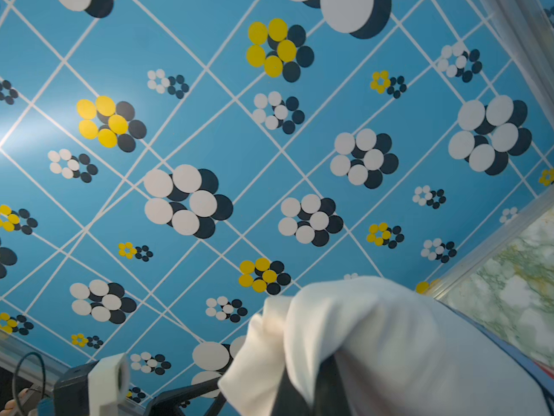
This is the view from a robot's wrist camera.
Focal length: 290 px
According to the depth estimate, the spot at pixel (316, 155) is 47 cm from the camera.
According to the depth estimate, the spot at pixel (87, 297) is 59 cm from the camera.
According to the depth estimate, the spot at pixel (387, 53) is 41 cm from the camera.
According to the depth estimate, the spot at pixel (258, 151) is 47 cm from the camera.
